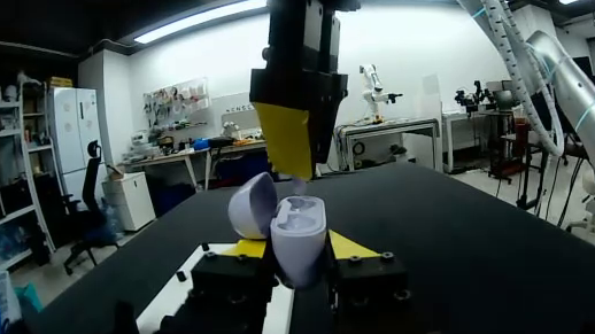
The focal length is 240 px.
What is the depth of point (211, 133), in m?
3.132
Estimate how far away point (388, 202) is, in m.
0.432
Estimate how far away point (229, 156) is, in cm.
284.5
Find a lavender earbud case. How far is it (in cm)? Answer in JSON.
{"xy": [298, 238], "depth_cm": 9.4}
